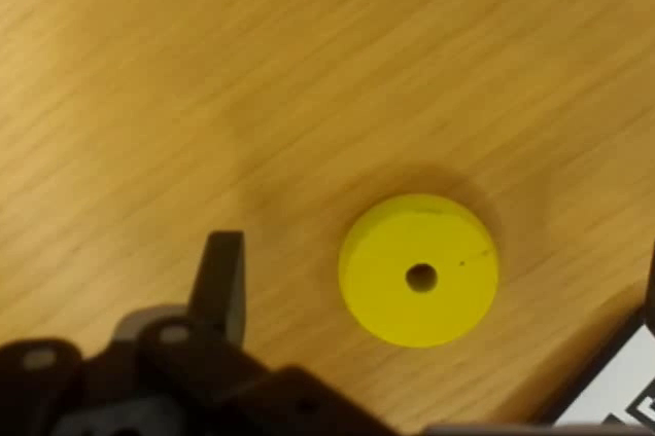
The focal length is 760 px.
[INFO] the yellow disc grasp width: 0.04 m
[INFO] depth at the yellow disc: 0.17 m
